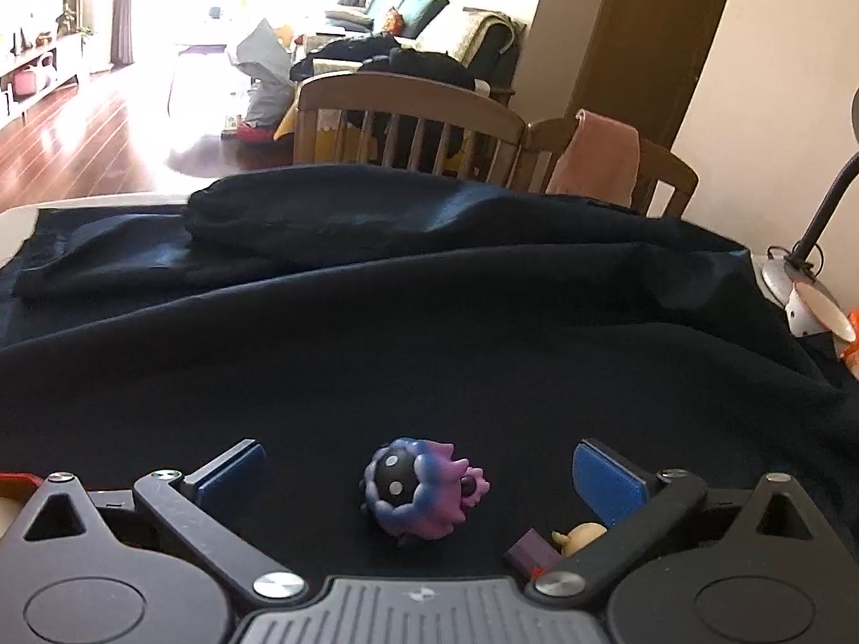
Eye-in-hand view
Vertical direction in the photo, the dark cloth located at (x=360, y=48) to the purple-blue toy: down.
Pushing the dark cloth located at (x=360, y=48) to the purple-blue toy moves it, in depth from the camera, closer
